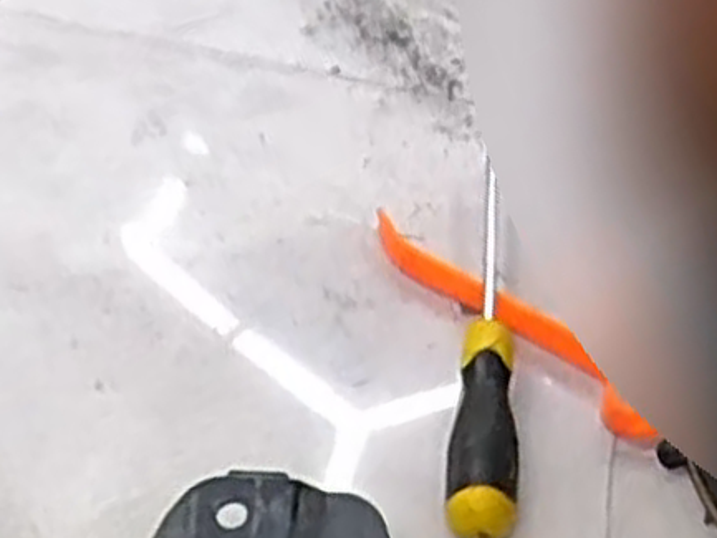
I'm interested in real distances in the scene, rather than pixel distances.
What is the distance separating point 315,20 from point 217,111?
0.379 ft

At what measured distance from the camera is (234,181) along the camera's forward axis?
2.216 ft

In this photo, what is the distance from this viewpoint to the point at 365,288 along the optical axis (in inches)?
24.45

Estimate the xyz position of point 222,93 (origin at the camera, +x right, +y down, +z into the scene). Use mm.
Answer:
(-81, -105, 727)

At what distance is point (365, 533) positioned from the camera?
1.526 ft

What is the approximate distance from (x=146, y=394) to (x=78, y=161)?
0.206 metres

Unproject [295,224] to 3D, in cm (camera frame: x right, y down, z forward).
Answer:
(-3.4, -2.4, 64.9)

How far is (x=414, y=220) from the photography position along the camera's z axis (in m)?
0.651

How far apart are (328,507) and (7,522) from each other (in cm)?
14.5

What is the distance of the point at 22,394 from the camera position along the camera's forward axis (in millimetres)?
567

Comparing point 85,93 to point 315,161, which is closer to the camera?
point 315,161

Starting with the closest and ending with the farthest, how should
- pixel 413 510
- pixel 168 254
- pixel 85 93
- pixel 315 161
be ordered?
1. pixel 413 510
2. pixel 168 254
3. pixel 315 161
4. pixel 85 93

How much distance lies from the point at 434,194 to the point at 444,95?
99 mm

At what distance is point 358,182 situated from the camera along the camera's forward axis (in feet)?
2.239

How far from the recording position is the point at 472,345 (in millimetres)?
548

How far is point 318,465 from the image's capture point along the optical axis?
529mm

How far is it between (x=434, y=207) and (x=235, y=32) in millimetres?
198

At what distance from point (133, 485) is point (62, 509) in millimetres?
31

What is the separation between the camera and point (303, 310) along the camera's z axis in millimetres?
610

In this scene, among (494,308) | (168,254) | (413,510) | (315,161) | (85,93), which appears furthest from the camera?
(85,93)

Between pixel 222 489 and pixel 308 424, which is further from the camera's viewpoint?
pixel 308 424

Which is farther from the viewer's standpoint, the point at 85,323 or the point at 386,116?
the point at 386,116

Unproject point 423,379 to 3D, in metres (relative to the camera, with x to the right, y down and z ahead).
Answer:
(0.031, 0.054, 0.566)
